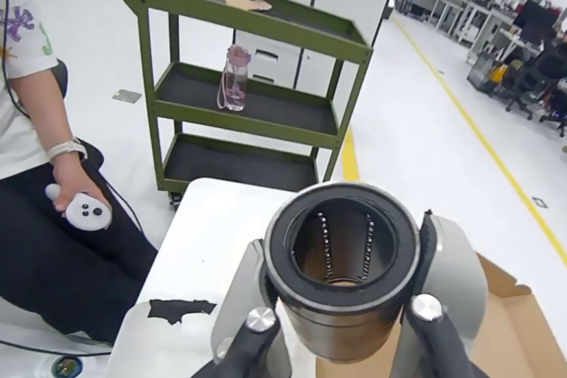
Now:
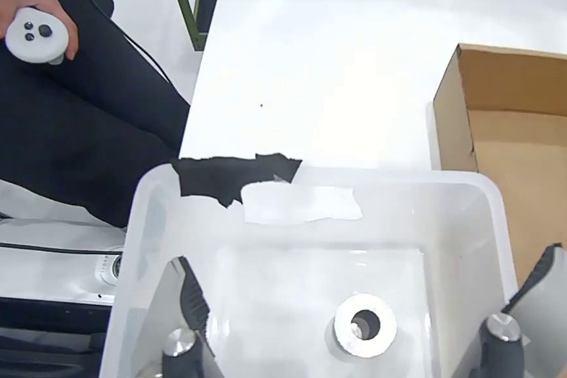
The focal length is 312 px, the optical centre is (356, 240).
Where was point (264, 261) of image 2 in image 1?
[186, 361]
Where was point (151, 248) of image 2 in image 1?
[128, 344]
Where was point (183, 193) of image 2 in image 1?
[148, 316]
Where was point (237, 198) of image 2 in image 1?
[179, 320]
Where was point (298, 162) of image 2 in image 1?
[215, 304]
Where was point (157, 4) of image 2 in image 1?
[131, 147]
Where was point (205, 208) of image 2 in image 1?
[158, 325]
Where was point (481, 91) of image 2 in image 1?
hidden
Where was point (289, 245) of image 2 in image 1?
[205, 351]
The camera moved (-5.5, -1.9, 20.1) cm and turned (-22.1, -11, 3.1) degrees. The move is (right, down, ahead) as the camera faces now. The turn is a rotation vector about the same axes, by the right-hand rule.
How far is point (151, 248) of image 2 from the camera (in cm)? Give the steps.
Same point in image 1: (128, 344)
Lens distortion: too large to triangulate
Depth by eye: about 16.2 cm
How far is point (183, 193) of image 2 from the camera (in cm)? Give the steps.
Same point in image 1: (148, 316)
Lens distortion: small
Without the rotation = (148, 316) rotated by (22.1, 11, -3.1) degrees = (230, 201)
Parallax in x = 230 - 183 = 47 px
Pixels from centre = 230 - 356 = -126 px
Depth = (focal length * move right - pixels from centre * move ahead) / parallax = (312 * (-5.5) - (-126) * 20.1) / 47 = (-1716 - (-2532.6)) / 47 = 816.6 / 47 = 17.4 cm
